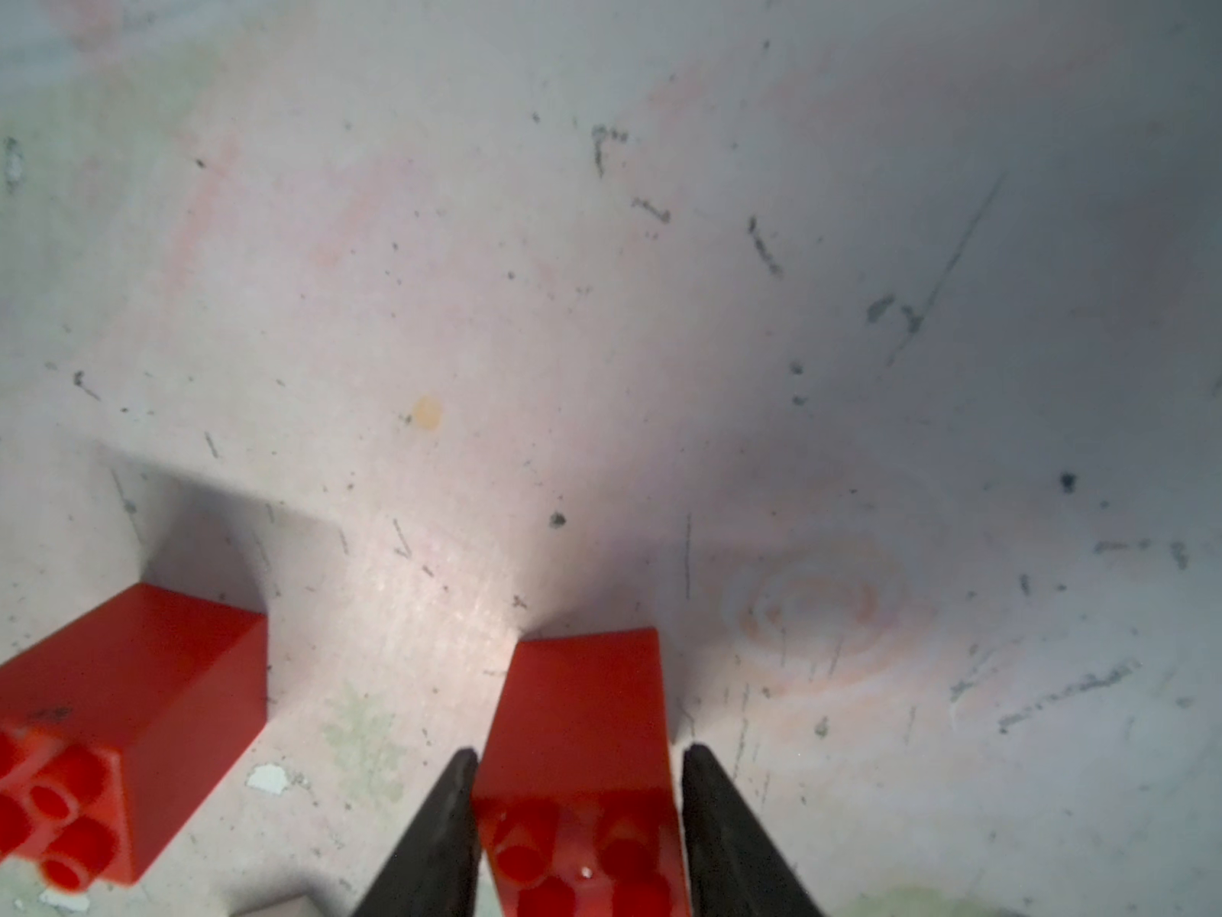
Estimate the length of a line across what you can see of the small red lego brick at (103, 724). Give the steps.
Real size ≈ 4.4 cm
Endpoints: (50, 636), (171, 838)
Apparent size = √((171 − 50)² + (838 − 636)²) = 235 px
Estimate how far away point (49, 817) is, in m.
0.084
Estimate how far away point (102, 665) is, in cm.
9.9
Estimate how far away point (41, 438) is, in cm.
11.5
